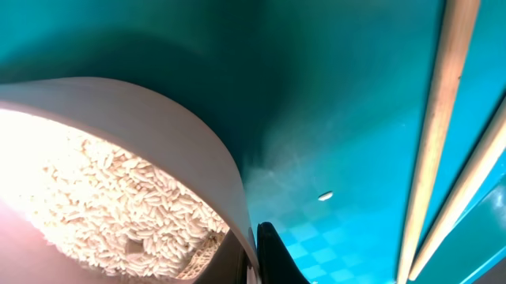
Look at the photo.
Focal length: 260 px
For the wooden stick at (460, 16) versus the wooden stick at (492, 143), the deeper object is the wooden stick at (492, 143).
